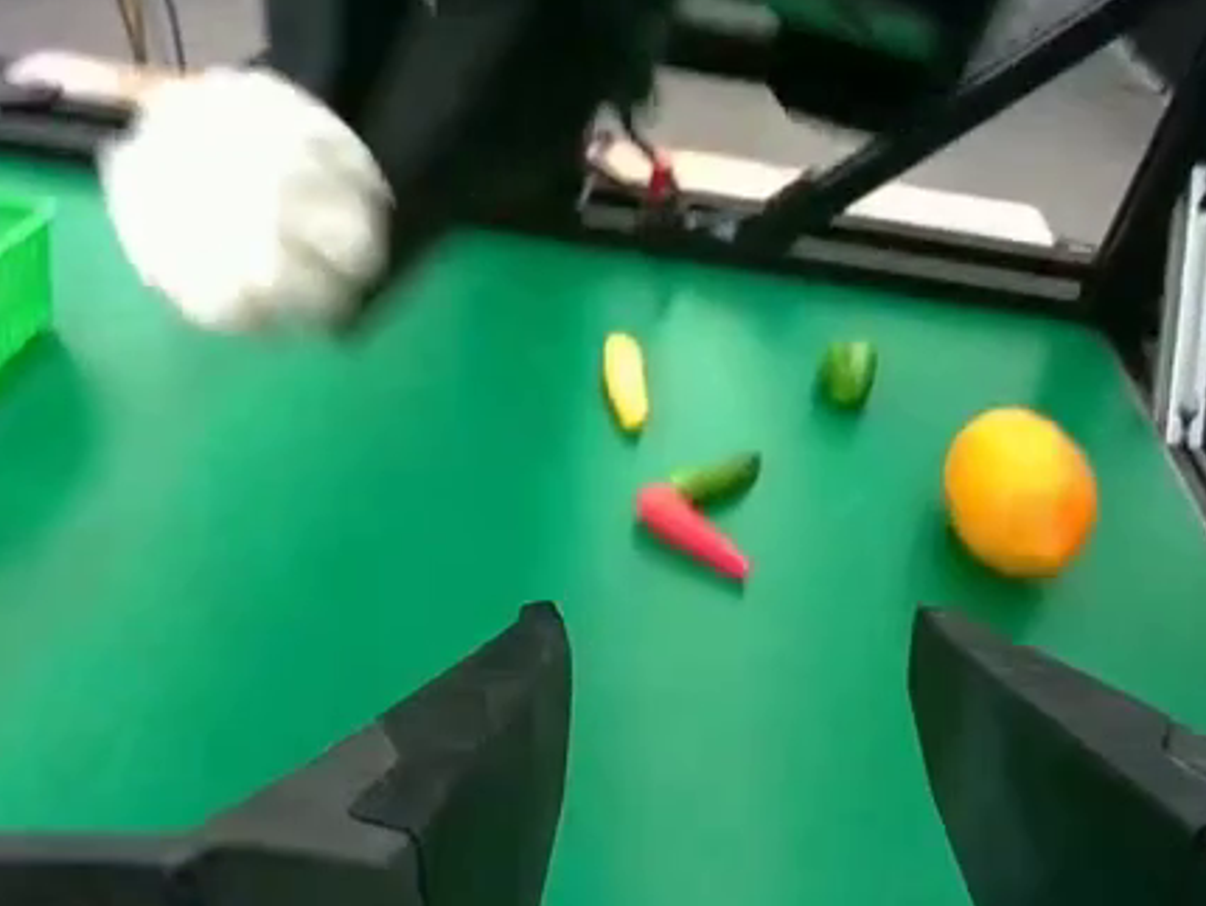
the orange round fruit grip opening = 2.5 inches.
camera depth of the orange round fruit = 13.8 inches.
